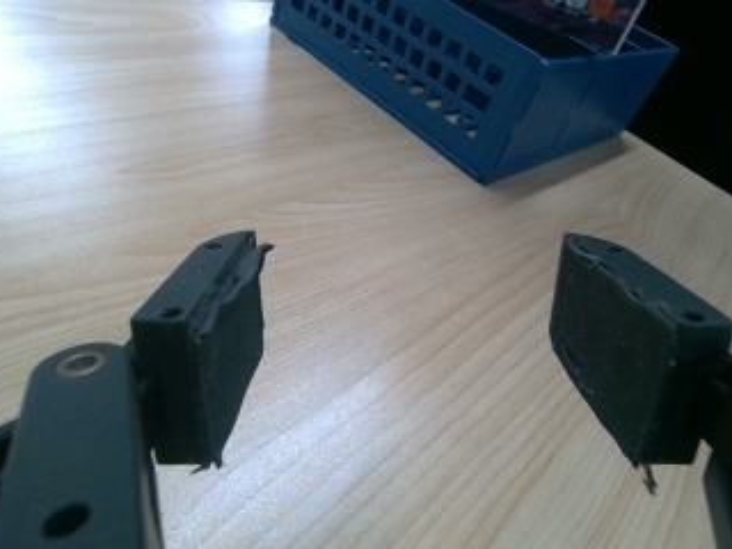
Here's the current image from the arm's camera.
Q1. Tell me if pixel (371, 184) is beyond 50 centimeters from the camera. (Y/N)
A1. N

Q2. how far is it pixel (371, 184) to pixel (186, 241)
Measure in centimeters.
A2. 12.1 centimeters

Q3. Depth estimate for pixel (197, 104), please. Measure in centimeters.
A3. 31.3 centimeters

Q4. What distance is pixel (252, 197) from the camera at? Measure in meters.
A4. 0.263 meters

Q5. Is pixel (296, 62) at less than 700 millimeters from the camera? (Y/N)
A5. Y

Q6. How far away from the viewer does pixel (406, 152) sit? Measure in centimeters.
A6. 34.4 centimeters

